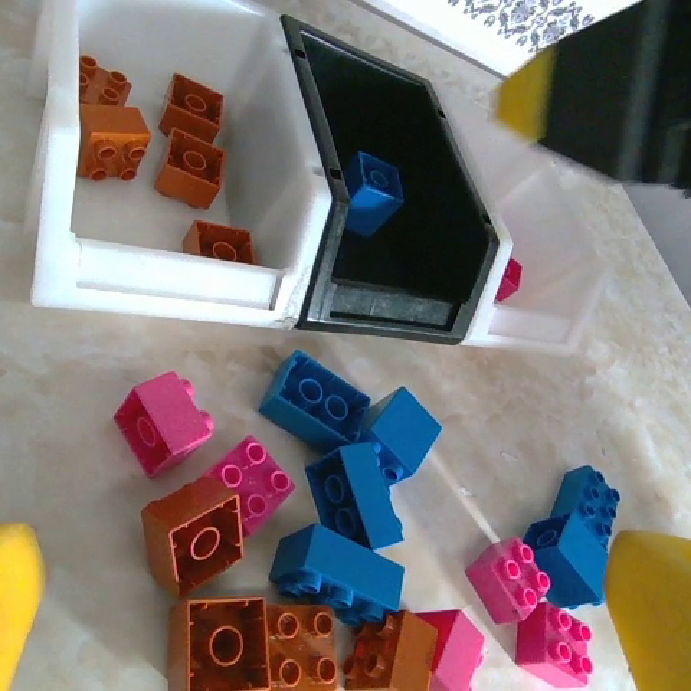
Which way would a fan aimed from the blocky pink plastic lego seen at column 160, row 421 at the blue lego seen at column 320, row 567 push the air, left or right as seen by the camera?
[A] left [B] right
B
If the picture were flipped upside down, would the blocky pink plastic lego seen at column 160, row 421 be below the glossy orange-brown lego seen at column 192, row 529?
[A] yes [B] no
A
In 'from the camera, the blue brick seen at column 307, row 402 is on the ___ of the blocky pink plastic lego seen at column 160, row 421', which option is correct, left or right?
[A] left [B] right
B
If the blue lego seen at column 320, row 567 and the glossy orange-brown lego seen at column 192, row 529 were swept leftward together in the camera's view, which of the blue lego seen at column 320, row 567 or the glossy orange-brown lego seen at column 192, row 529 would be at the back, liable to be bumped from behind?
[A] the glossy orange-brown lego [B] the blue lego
B
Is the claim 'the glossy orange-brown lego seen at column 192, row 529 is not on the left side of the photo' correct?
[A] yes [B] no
B
